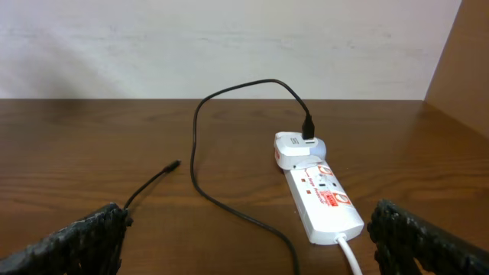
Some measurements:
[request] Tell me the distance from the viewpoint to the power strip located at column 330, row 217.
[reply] about 27 centimetres
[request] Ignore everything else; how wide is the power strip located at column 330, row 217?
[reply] about 6 centimetres
